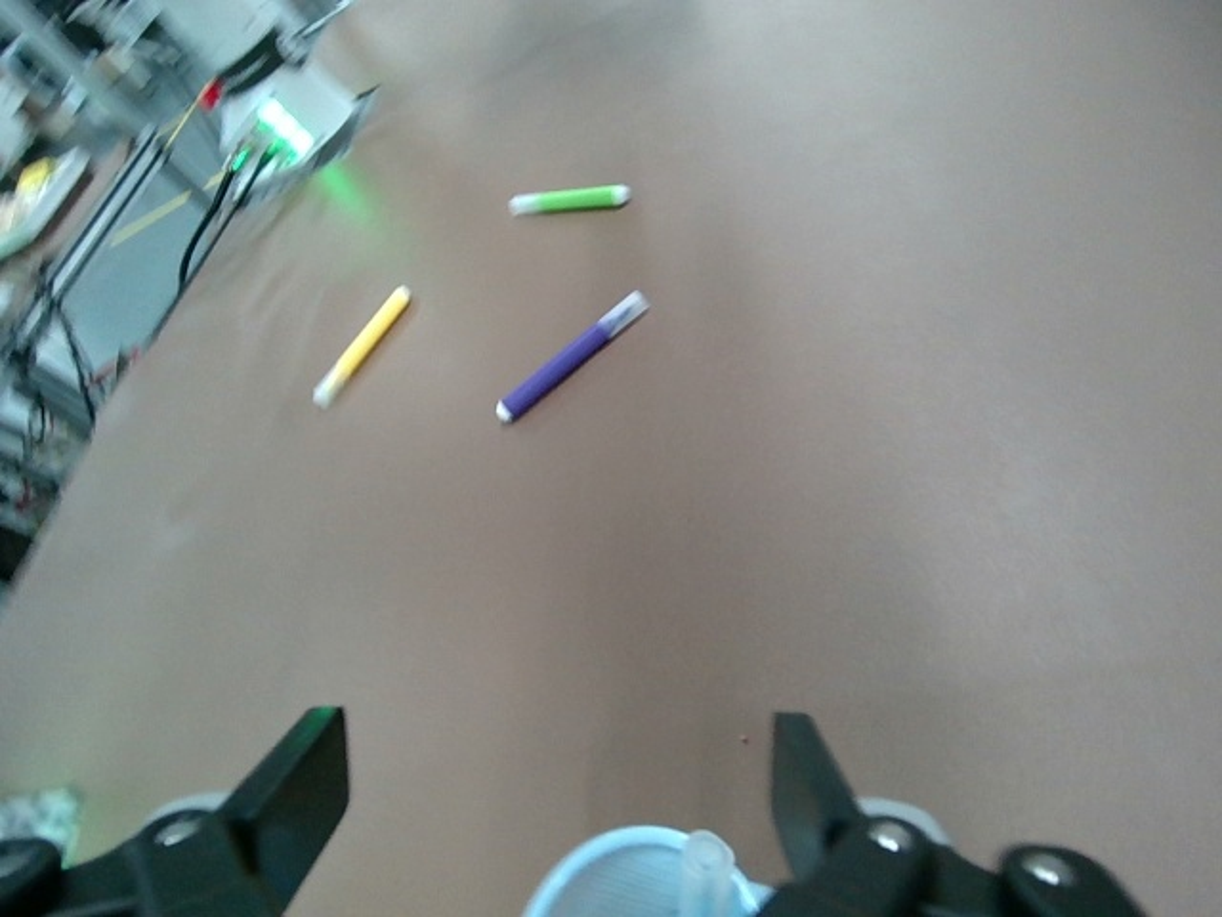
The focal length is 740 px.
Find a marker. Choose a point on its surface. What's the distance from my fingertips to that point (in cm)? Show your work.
Where the fingertips would meet: at (566, 730), depth: about 16.4 cm
Marker: at (634, 304), depth: about 53.1 cm
Ahead = object depth - fingertip depth = 53.1 - 16.4 = 36.7 cm
Right of the fingertips: about 2.5 cm
Down from the fingertips: about -17.2 cm
Total distance = sqrt(ahead^2 + right^2 + down^2) = sqrt(36.7^2 + 2.5^2 + (-17.2)^2) = 40.6 cm
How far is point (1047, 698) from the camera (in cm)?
28.6
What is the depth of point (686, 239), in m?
0.558
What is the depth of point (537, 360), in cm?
56.0
